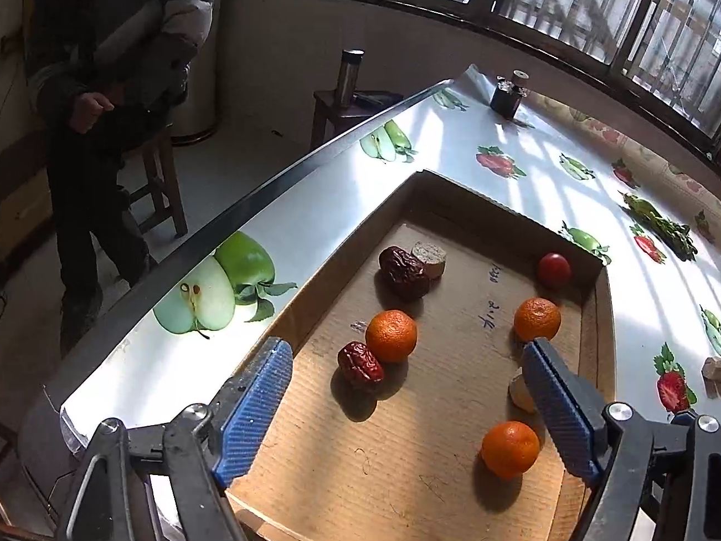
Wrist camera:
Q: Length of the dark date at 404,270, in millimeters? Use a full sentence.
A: The estimated length of the dark date at 404,270 is 41 millimetres.
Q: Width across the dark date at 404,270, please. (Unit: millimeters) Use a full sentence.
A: Edge to edge, the dark date at 404,270 spans 27 millimetres.
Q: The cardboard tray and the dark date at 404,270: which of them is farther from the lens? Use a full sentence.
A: From the camera's viewpoint, the farther of the cardboard tray and the dark date at 404,270 is the dark date.
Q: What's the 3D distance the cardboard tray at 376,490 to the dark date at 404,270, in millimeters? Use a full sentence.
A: The dark date at 404,270 lies at a distance from the cardboard tray at 376,490 of about 143 millimetres.
